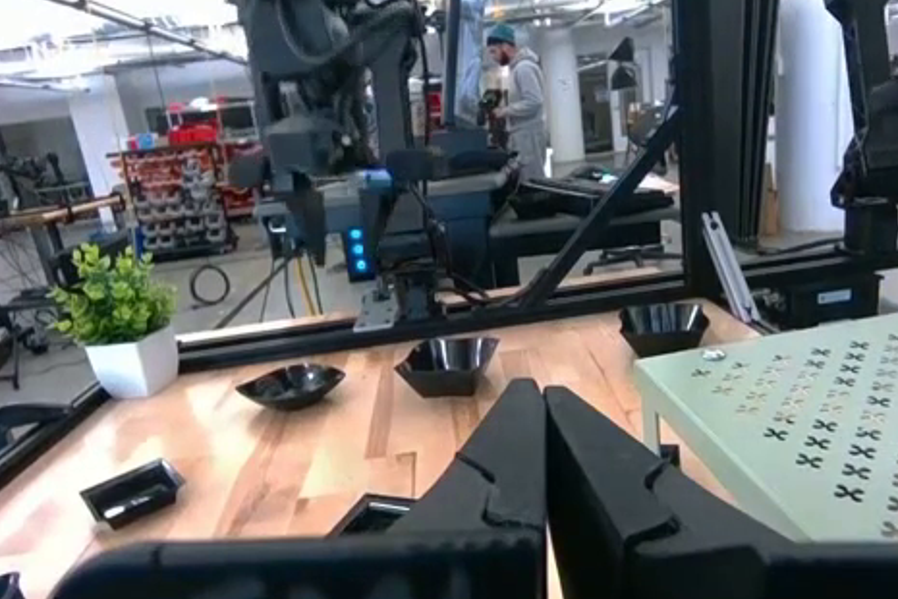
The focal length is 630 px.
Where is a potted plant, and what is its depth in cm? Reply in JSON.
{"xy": [120, 306], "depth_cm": 70.6}
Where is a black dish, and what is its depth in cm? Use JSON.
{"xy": [296, 385], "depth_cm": 67.0}
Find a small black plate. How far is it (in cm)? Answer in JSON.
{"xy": [128, 497], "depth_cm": 49.9}
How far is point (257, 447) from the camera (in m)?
0.57
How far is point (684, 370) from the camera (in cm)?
25.7
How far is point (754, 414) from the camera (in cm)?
20.9
